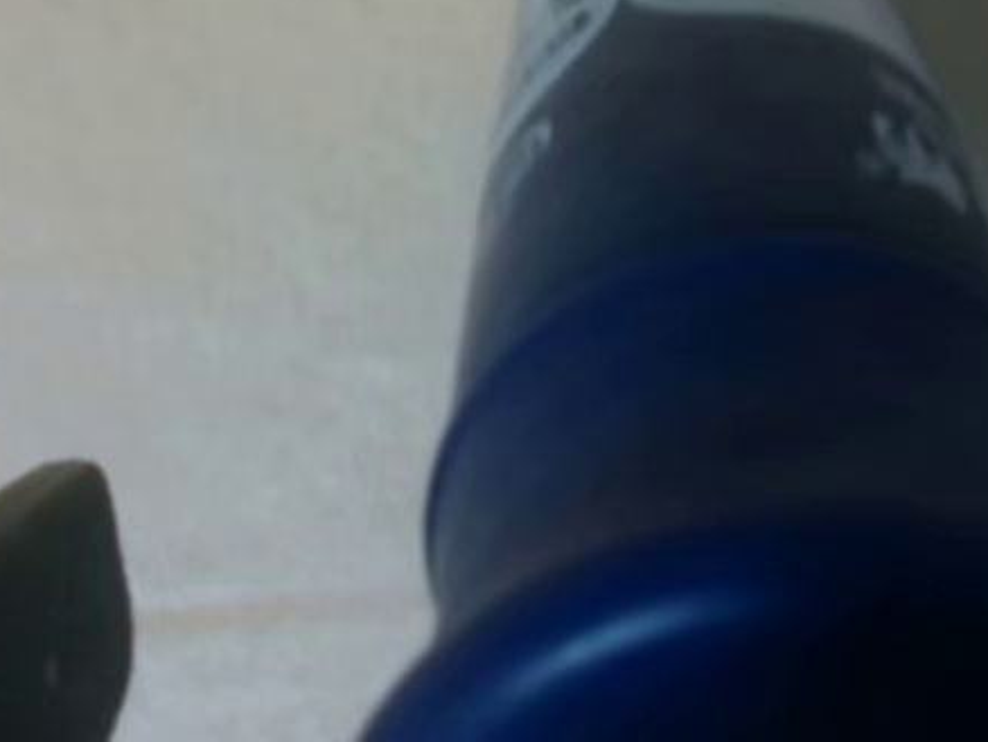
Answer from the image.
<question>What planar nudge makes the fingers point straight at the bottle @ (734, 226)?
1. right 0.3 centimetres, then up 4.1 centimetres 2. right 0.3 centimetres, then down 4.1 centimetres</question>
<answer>1</answer>
